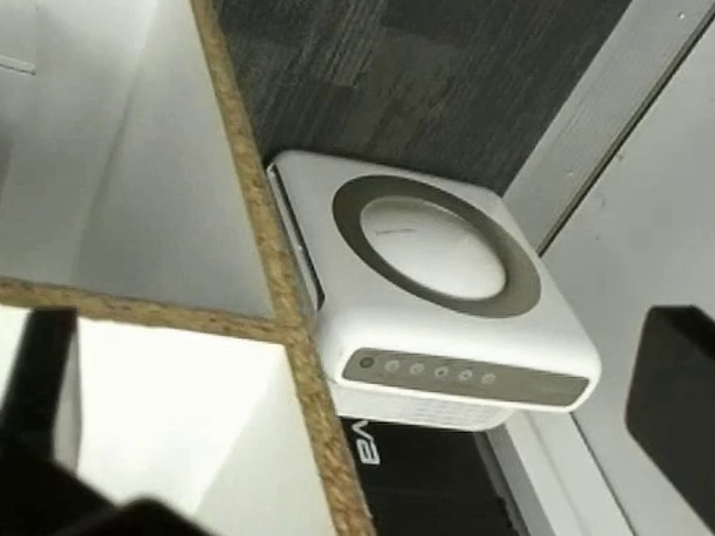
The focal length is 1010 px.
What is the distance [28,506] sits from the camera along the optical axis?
9.7 cm

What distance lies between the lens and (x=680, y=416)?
0.514ft

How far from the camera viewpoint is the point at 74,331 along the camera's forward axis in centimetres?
13.8

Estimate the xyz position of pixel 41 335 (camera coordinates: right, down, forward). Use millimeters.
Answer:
(-45, 9, 138)

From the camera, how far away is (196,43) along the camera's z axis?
469mm

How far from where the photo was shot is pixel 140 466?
0.344 m

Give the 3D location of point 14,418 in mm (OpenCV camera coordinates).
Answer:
(-42, 18, 117)

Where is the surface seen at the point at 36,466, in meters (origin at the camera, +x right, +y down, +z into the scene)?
(-0.035, 0.022, 0.106)

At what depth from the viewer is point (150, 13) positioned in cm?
53.1

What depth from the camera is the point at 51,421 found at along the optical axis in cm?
11.9

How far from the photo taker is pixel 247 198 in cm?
38.5

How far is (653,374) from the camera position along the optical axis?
165mm
